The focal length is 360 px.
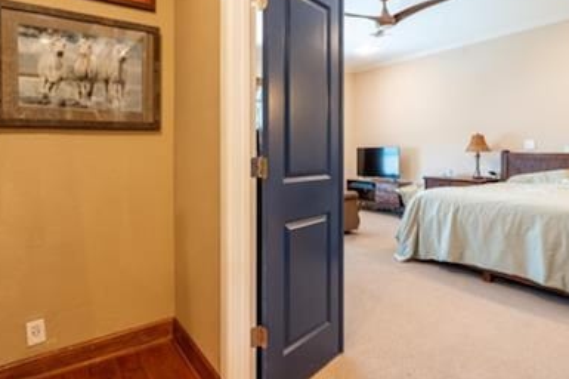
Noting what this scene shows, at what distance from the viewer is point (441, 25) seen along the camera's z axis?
187 inches

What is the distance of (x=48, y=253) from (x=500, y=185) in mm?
4144

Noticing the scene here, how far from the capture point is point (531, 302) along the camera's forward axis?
9.36ft

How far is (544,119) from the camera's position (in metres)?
4.78

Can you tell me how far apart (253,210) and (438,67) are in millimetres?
5497

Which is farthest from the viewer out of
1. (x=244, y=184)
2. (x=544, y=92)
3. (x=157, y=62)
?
(x=544, y=92)

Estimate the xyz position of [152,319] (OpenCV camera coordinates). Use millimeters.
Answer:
(-734, 703, 2092)

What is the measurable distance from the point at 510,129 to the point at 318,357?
4664 millimetres

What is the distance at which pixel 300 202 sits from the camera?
68.1 inches

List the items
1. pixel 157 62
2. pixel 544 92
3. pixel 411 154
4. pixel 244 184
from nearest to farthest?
pixel 244 184 < pixel 157 62 < pixel 544 92 < pixel 411 154

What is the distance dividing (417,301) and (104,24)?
277cm

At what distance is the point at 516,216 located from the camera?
2.98 metres

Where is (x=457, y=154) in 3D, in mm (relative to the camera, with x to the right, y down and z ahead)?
(2706, -582, 5773)

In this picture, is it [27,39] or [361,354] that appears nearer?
[27,39]

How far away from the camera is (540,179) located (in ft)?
14.6

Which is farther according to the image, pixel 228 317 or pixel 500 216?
pixel 500 216

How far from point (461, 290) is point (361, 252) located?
1221 millimetres

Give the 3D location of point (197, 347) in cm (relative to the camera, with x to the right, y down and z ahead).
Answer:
(-43, 75, 186)

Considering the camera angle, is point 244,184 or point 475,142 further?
point 475,142

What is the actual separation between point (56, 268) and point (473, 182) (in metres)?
4.89

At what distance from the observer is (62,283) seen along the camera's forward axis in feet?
5.96

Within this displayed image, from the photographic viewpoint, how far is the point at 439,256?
11.6 feet

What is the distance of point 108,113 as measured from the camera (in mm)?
1828
